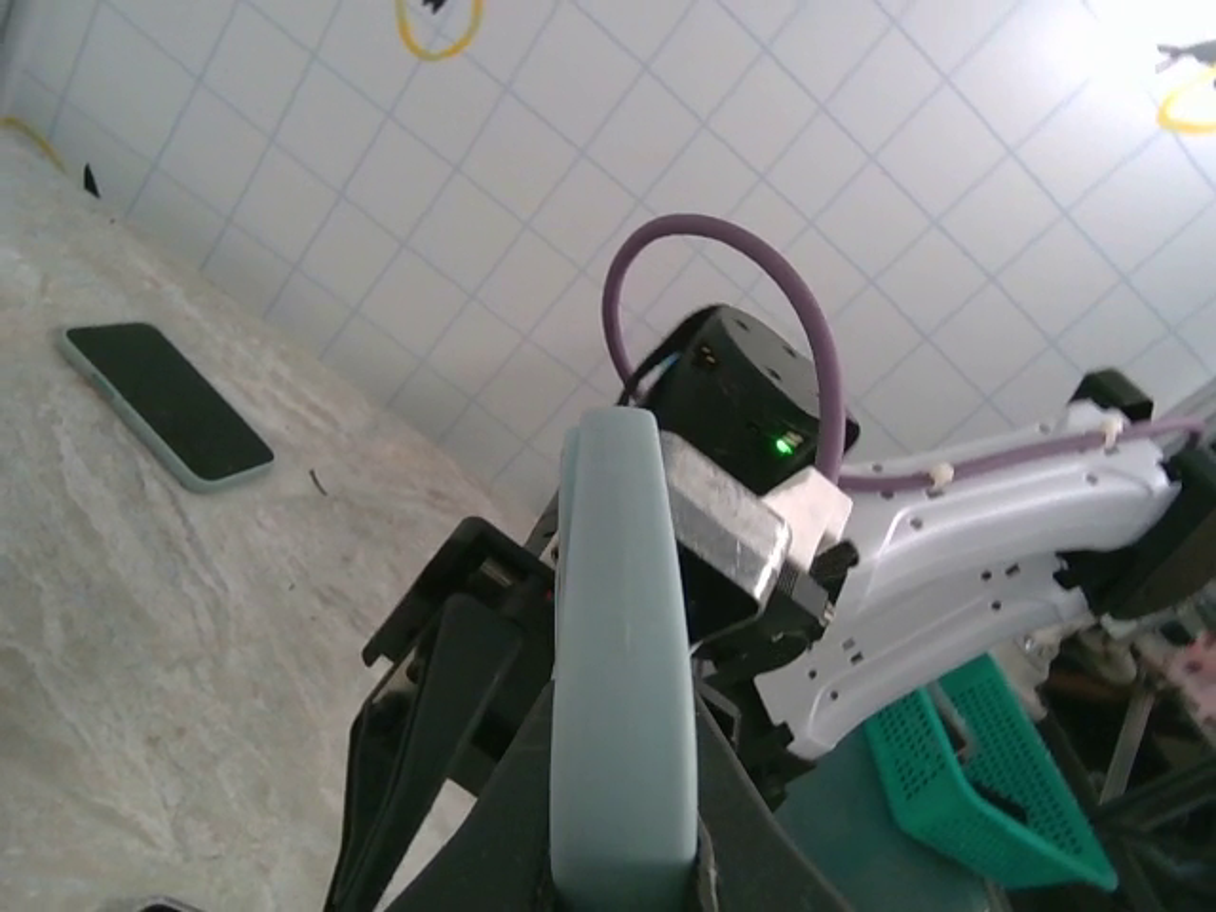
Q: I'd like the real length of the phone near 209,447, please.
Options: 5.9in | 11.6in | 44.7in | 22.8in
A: 5.9in
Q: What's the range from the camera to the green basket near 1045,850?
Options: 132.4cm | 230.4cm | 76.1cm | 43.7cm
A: 76.1cm
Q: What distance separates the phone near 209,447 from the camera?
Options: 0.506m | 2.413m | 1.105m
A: 0.506m
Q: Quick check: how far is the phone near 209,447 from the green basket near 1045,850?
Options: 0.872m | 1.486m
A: 0.872m
